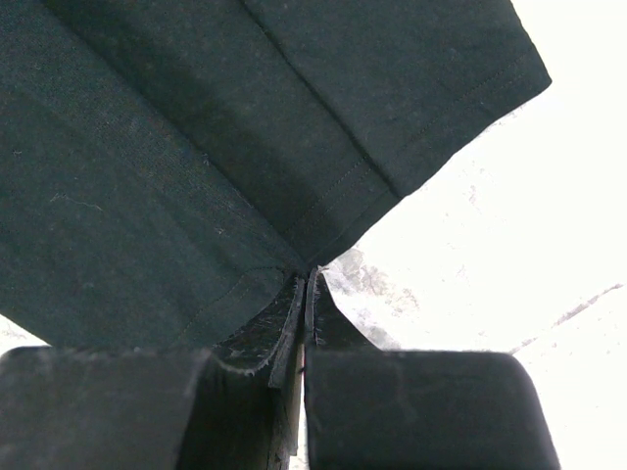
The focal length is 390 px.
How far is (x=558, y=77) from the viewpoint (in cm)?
20.6

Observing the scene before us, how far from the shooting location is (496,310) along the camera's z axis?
24.5 centimetres

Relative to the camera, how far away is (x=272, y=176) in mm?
181

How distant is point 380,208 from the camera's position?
201 millimetres

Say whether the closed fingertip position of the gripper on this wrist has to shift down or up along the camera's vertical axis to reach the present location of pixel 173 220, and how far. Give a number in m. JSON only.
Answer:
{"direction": "up", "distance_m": 0.024}

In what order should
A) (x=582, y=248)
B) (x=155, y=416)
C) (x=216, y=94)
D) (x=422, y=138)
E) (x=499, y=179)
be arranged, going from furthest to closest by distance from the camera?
(x=582, y=248), (x=499, y=179), (x=422, y=138), (x=216, y=94), (x=155, y=416)

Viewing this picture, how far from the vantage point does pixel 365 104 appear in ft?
0.562

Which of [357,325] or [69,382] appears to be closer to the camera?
[69,382]

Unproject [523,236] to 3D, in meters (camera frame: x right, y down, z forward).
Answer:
(0.123, 0.002, 0.233)

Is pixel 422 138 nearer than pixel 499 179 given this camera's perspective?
Yes

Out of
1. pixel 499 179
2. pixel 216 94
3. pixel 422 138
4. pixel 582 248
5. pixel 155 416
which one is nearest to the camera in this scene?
pixel 155 416

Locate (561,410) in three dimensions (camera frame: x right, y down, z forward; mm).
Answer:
(185, 137, 292)

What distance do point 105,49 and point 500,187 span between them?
205 millimetres

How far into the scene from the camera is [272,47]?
161 mm

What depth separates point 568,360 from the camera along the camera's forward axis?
27.6cm

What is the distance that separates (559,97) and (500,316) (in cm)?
13.5

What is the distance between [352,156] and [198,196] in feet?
0.243

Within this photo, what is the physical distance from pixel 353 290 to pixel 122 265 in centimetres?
11.8

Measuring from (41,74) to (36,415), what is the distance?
167mm

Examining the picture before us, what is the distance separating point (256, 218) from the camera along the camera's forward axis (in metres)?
0.180

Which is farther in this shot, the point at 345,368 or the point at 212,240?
the point at 212,240

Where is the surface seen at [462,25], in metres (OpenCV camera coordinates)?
(0.063, -0.092, 0.170)

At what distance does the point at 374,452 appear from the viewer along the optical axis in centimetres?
2.9

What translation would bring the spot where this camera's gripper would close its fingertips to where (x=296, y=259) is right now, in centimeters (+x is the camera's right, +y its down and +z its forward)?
(-0.7, -0.5, 4.1)

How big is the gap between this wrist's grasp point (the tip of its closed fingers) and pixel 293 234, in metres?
0.047

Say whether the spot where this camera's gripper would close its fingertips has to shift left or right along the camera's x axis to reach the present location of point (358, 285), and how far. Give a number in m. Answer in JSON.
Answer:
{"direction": "right", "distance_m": 0.026}

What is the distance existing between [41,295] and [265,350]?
0.514 ft
